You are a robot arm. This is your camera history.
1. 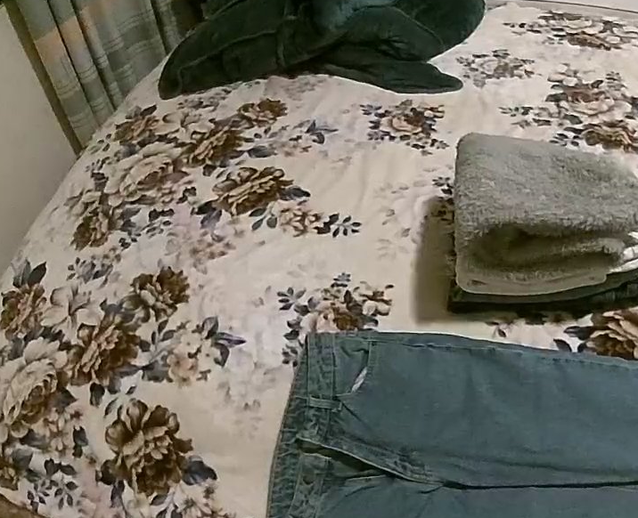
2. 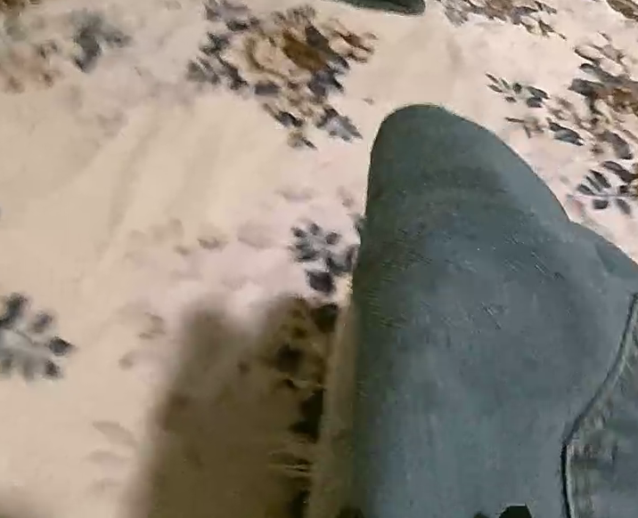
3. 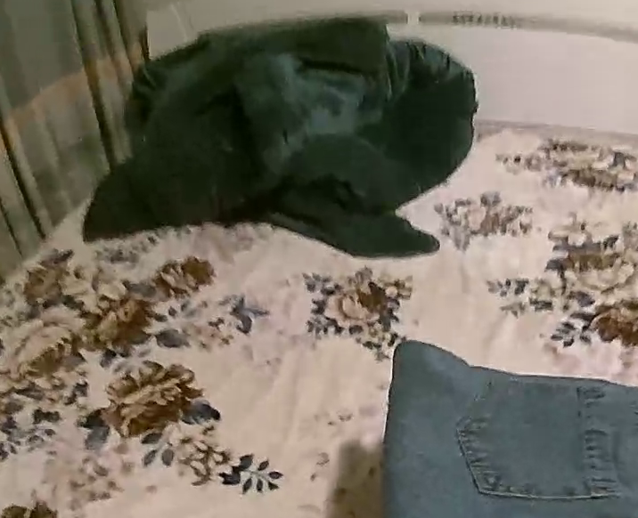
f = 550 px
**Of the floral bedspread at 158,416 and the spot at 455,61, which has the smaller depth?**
floral bedspread at 158,416

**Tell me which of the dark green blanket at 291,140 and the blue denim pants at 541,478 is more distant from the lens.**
dark green blanket

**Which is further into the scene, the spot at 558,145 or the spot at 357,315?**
spot at 558,145

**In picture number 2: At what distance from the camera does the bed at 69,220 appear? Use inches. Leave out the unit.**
15.1

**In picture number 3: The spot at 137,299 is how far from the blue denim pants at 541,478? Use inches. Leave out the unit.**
32.8

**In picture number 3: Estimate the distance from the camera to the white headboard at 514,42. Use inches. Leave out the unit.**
58.3

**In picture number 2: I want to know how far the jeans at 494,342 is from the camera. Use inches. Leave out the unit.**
5.5

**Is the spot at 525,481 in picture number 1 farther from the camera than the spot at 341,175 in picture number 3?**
No.

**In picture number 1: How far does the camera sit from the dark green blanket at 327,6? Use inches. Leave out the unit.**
51.6

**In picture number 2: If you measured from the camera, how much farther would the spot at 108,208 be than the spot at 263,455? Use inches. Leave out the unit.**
3.2

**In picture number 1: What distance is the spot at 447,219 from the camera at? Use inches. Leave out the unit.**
38.4

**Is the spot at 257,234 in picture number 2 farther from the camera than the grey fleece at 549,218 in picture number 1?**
No.

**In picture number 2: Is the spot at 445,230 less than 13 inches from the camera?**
Yes.

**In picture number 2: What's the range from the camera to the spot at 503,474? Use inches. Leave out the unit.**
4.8

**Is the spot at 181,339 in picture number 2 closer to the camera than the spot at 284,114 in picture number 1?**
Yes.

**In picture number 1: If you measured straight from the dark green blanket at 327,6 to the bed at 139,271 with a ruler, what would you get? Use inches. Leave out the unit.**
31.6

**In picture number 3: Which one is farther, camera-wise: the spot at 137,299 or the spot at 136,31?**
spot at 136,31

